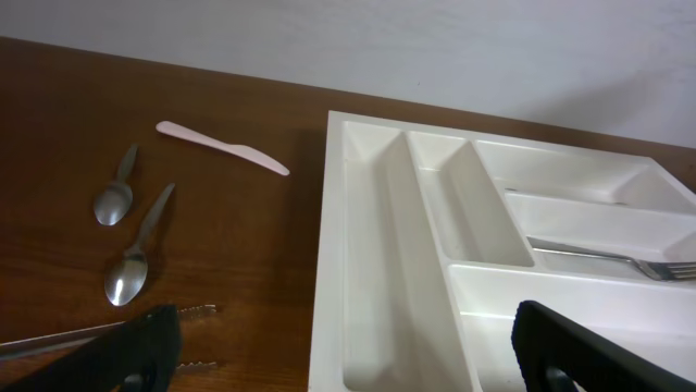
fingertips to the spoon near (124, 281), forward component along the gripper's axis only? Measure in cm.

12.7 centimeters

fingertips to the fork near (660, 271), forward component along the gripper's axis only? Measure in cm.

22.8 centimeters

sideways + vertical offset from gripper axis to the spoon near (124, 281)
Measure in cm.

16.1 centimeters left, 9.2 centimeters down

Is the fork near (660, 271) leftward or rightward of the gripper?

right

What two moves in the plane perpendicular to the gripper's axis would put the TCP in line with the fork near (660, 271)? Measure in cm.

33.0 centimeters right, 16.2 centimeters down

